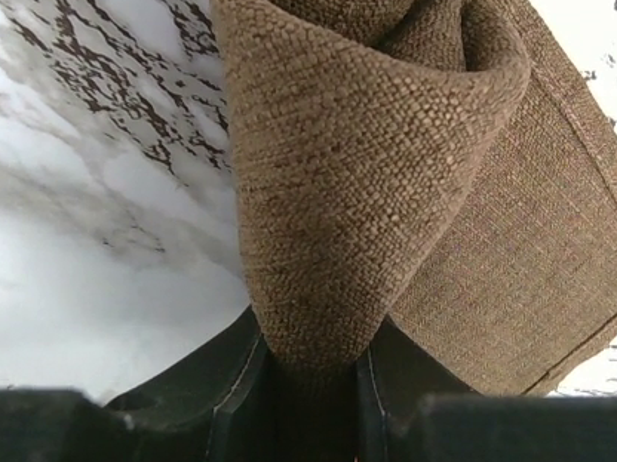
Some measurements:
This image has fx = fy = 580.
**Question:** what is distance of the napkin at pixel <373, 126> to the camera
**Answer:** Approx. 88 millimeters.

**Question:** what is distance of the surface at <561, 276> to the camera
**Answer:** Approx. 184 millimeters.

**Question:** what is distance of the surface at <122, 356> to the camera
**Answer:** Approx. 153 millimeters.

